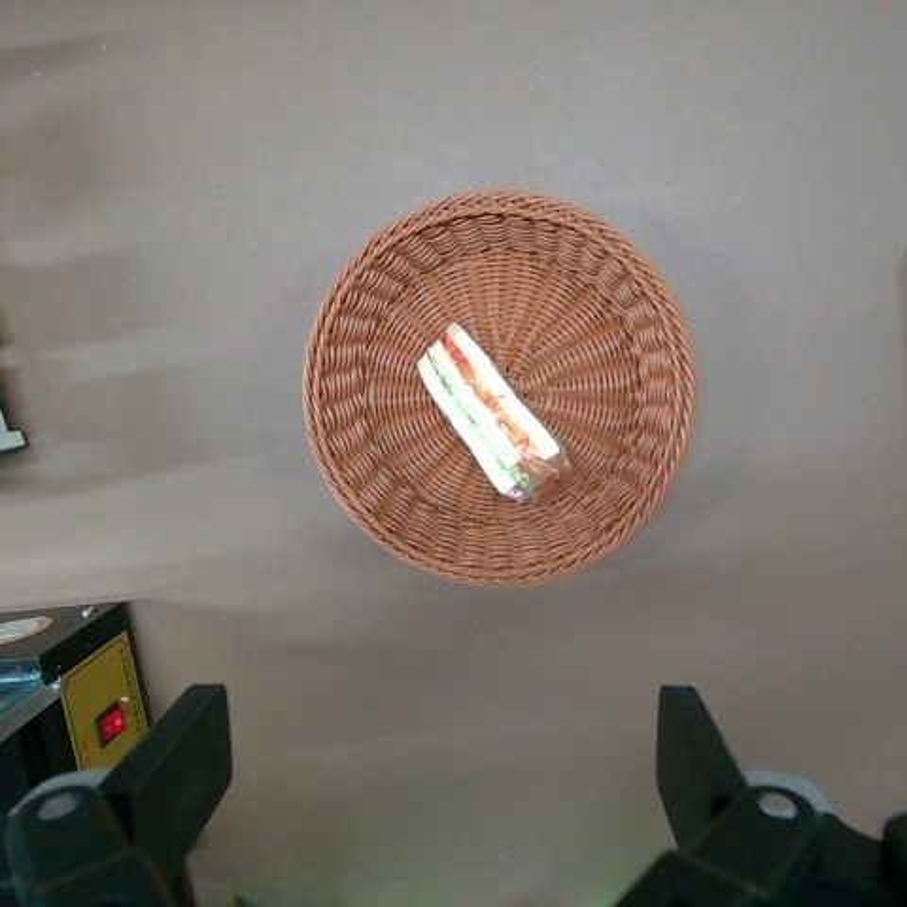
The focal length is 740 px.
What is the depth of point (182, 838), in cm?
12.6
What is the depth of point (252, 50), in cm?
56.2
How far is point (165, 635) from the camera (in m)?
0.645
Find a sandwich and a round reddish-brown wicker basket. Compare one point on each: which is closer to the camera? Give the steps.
Sandwich: at (490, 410), depth ≈ 51.5 cm
Round reddish-brown wicker basket: at (369, 456), depth ≈ 59.4 cm
Comparison: 51.5 < 59.4
Answer: sandwich
